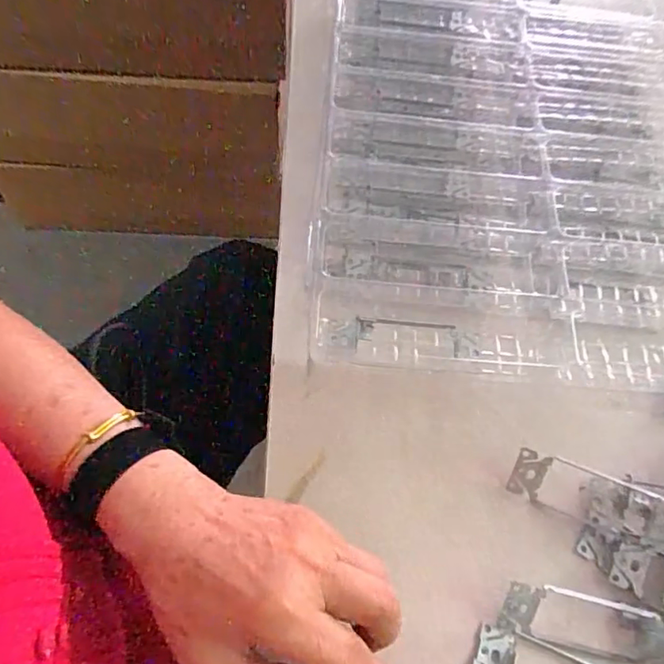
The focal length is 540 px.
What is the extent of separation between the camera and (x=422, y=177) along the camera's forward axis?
16.71 inches

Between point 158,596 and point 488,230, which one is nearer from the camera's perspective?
point 158,596

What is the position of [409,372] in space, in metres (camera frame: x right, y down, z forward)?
(0.055, 0.030, 0.379)

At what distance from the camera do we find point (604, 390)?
387 mm

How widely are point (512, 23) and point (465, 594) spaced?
50.3 cm

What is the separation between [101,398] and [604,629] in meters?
0.337

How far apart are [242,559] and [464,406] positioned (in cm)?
19.7

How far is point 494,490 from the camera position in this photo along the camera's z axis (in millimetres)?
361

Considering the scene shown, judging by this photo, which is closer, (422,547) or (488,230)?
(422,547)

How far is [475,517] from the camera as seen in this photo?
352 millimetres

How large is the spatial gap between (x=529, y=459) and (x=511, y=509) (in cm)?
3.7

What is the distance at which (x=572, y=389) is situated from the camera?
1.280 ft

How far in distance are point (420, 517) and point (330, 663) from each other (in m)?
0.123

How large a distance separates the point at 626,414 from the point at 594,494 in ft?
0.229

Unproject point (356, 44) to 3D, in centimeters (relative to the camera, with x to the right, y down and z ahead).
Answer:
(2.1, -24.0, 47.4)

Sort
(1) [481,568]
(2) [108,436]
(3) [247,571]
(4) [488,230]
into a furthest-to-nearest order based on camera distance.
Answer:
(4) [488,230] > (1) [481,568] > (2) [108,436] > (3) [247,571]

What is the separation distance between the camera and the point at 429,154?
0.450 meters

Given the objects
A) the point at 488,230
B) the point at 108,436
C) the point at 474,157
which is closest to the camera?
the point at 108,436

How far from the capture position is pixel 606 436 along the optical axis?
1.273 ft

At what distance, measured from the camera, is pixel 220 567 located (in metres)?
0.254

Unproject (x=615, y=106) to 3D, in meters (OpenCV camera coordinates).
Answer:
(0.251, -0.196, 0.487)

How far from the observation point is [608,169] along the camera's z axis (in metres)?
0.467

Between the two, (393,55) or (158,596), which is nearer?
(158,596)
